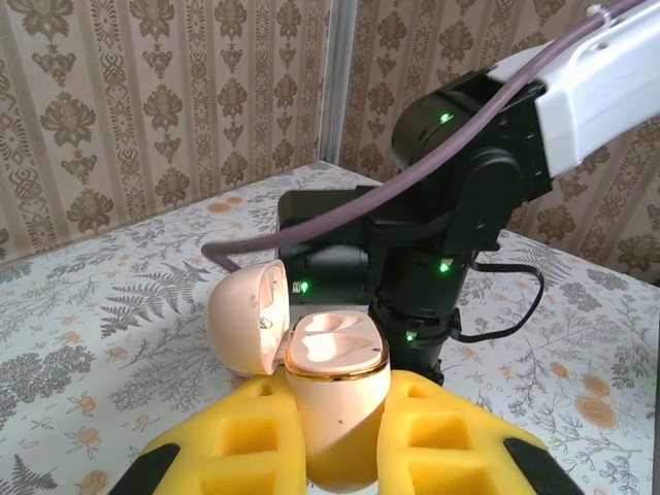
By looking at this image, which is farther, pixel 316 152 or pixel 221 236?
pixel 316 152

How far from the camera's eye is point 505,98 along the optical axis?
0.191 m

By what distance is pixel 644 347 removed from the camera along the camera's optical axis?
1.674 ft

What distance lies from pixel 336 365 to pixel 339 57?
93.1cm

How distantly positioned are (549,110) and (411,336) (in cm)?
15.5

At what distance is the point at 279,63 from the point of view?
797 millimetres

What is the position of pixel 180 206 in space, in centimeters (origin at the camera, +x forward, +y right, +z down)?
(73.4, -27.9, -7.6)

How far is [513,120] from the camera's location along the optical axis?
19.4 cm

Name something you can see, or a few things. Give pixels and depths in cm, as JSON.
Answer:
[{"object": "charging case", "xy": [336, 361], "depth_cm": 7.7}, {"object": "table", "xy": [83, 309], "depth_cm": 46.2}]

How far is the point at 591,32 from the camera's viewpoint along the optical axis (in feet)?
0.665

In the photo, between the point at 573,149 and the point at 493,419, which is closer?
the point at 493,419

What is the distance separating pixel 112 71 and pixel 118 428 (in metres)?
0.474

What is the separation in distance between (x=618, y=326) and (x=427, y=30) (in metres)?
0.615

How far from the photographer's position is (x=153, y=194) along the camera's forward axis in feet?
2.252

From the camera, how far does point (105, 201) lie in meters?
0.624

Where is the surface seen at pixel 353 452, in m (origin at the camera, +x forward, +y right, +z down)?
(0.075, 0.004, 0.038)

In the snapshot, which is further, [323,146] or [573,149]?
[323,146]

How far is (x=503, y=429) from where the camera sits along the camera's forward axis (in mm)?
65
